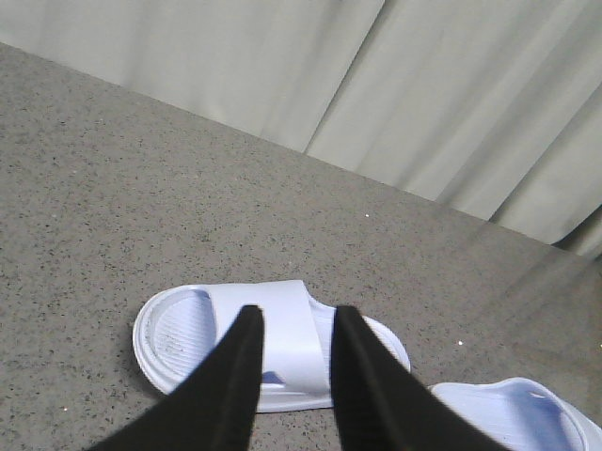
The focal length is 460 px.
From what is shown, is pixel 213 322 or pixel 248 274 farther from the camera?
pixel 248 274

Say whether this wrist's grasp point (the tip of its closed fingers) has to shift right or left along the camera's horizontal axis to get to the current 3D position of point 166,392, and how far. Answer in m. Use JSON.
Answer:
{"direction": "left", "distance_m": 0.084}

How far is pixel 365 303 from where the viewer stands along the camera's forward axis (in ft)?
1.606

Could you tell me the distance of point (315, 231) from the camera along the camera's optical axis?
544 mm

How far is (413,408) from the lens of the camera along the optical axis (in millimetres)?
72

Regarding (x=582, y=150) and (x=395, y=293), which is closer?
(x=395, y=293)

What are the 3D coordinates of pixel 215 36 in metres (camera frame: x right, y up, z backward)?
(-0.104, 0.206, -0.563)

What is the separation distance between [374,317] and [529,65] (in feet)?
1.385

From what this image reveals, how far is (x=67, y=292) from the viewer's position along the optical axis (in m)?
0.332

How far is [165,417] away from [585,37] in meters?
0.767

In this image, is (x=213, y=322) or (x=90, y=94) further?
(x=90, y=94)

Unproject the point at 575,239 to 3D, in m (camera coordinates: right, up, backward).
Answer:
(0.570, -0.067, -0.975)

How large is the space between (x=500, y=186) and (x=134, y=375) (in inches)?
26.69

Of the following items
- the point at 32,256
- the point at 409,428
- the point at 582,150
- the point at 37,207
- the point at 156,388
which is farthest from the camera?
the point at 582,150

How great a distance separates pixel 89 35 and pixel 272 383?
0.434m

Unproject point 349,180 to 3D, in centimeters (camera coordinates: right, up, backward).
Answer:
(7.1, 3.9, -68.6)

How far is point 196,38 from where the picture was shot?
56.3cm

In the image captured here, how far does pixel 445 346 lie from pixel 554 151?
1.550 ft

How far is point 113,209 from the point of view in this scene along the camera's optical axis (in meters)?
0.412

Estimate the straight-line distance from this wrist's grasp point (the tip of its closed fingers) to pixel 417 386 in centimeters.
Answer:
4.2

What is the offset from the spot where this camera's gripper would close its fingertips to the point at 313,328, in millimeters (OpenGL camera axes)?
(9, -55, -220)

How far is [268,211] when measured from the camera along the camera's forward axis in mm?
526

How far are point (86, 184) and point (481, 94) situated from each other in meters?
0.540

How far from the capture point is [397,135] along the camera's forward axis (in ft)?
2.332

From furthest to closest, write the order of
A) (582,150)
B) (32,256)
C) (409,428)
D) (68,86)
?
(582,150), (68,86), (32,256), (409,428)

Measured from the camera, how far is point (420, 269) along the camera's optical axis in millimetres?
600

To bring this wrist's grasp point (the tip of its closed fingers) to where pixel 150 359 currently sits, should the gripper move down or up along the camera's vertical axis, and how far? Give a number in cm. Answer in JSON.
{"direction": "down", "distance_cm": 6.3}
